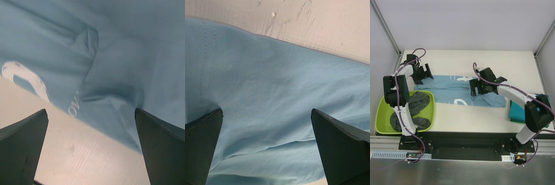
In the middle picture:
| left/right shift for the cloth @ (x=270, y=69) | right 0.005m |
